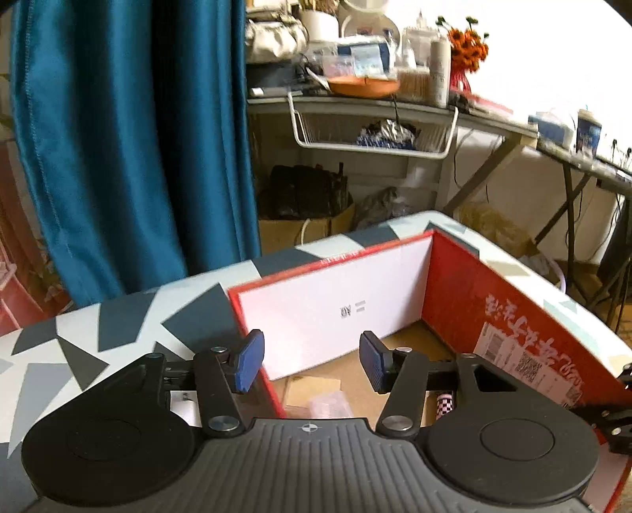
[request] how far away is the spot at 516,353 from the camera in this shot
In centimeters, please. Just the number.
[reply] 21.8
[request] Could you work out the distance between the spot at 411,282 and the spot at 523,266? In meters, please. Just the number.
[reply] 0.338
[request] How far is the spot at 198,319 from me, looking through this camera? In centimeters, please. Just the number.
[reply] 36.8
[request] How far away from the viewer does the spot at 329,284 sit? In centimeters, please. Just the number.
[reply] 25.9
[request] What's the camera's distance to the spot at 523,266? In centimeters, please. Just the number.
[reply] 46.4
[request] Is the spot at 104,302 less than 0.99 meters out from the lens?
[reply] Yes
